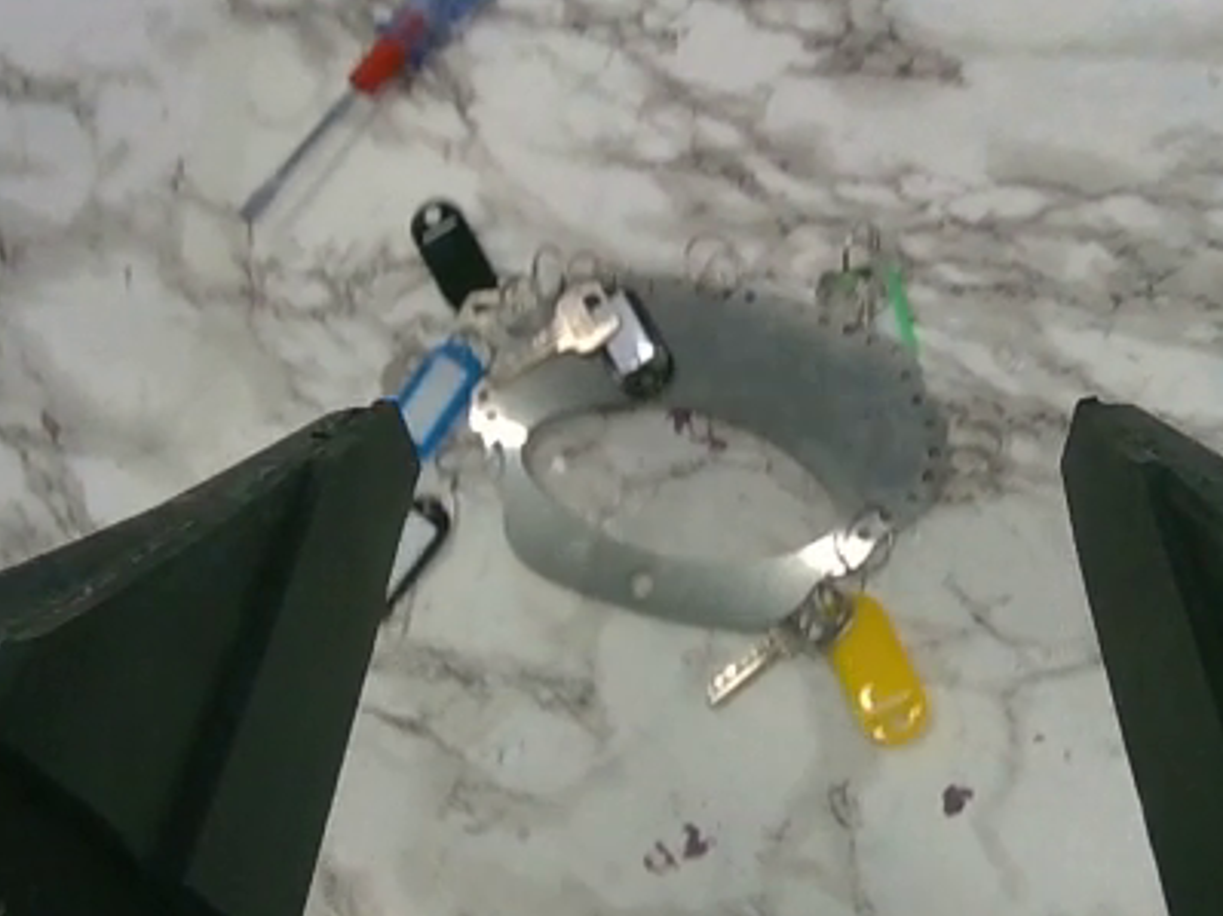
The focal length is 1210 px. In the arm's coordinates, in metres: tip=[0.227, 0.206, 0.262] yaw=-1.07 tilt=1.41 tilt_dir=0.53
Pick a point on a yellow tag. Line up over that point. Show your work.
Yellow tag: at (878, 678)
Going straight down, the gripper lands at: (911, 759)
Offset right in the image ≈ -0.008 m
Offset up in the image ≈ 0.023 m
Image right, in the arm's axes = (cos(yaw), sin(yaw)) = (cos(-1.07), sin(-1.07)) = (0.480, -0.877)
Image up, in the arm's axes = (-sin(yaw), cos(yaw)) = (0.877, 0.480)
Move = offset right · image right + offset up · image up = -0.008 · (0.480, -0.877) + 0.023 · (0.877, 0.480) = (0.016, 0.018) m
New position = tip + move = (0.227, 0.206) + (0.016, 0.018) = (0.243, 0.224) m
Length of the move = √(0.016² + 0.018²) = 0.024 m
Already lined up (within 0.02 m)? 0.024 ≥ 0.02, so no
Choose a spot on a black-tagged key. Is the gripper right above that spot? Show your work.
Black-tagged key: at (442, 234)
Going straight down, the gripper lands at: (911, 759)
Offset right in the image ≈ -0.167 m
Offset up in the image ≈ 0.195 m
Image right, in the arm's axes = (cos(yaw), sin(yaw)) = (cos(-1.07), sin(-1.07)) = (0.480, -0.877)
Image up, in the arm's axes = (-sin(yaw), cos(yaw)) = (0.877, 0.480)
Move = offset right · image right + offset up · image up = -0.167 · (0.480, -0.877) + 0.195 · (0.877, 0.480) = (0.091, 0.240) m
New position = tip + move = (0.227, 0.206) + (0.091, 0.240) = (0.318, 0.446) m
Length of the move = √(0.091² + 0.240²) = 0.257 m
Lined up (within 0.02 m)? 0.257 ≥ 0.02, so no
